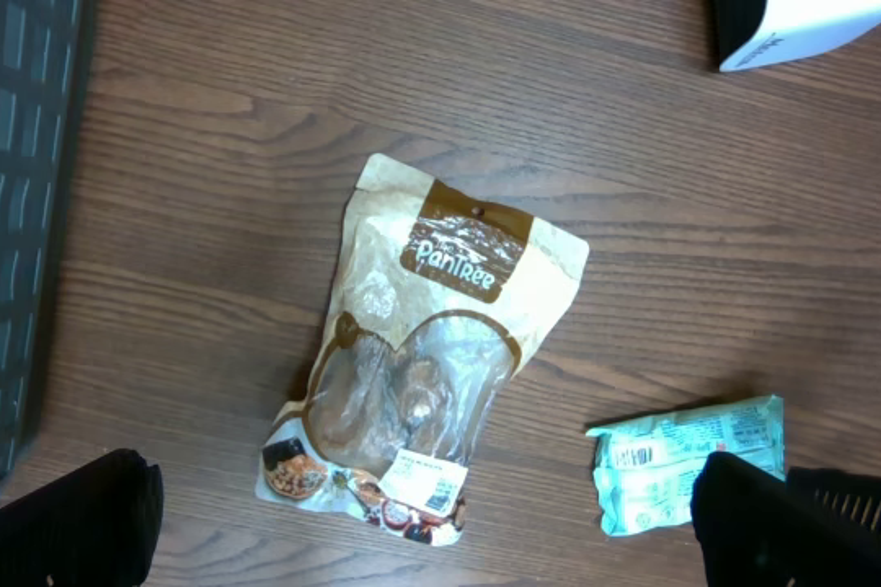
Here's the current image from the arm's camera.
Check whether the end effector's approach axis comes within 30 mm of the brown snack pouch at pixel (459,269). Return a boolean. False
If I'm looking through this camera, how far away is the brown snack pouch? Roughly is fine. About 333 mm
